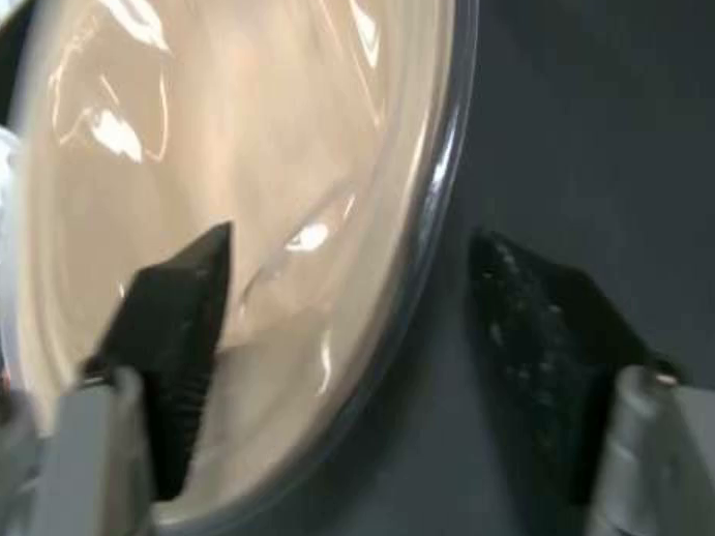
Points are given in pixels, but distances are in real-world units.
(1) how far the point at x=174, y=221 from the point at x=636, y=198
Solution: 0.148m.
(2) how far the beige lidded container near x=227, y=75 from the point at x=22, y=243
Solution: 0.081m.
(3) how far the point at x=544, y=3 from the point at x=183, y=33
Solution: 0.142m.
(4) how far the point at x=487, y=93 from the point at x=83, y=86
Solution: 0.154m.
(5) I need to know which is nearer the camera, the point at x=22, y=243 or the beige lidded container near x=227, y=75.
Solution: The point at x=22, y=243.
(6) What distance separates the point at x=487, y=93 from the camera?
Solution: 0.199m.
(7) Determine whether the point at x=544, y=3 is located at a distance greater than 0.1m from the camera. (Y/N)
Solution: Y.
